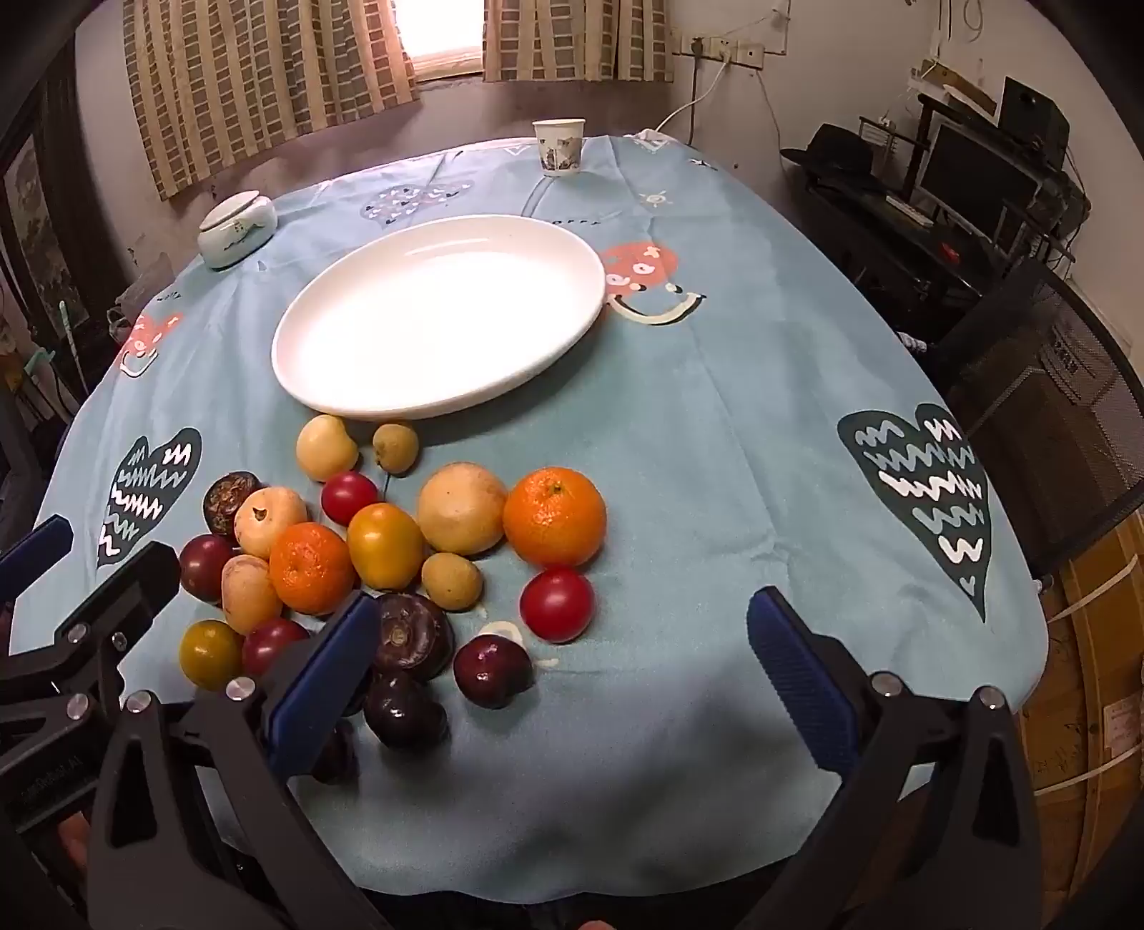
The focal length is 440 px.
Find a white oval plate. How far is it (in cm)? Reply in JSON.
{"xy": [442, 315], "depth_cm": 31.6}
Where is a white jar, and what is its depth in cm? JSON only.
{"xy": [244, 221], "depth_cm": 42.7}
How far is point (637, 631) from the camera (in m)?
0.183
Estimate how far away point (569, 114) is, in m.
0.920
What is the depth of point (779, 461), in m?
0.228
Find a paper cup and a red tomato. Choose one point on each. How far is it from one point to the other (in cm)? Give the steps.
Paper cup: pixel (562, 136), depth ≈ 46.7 cm
Red tomato: pixel (558, 601), depth ≈ 17.3 cm
Gap across the image ≈ 49.7 cm
Depth gap = 46.7 - 17.3 = 29.4 cm
Distance = √(gap across the image² + depth gap²) = √(49.7² + 29.4²) = 57.7 cm
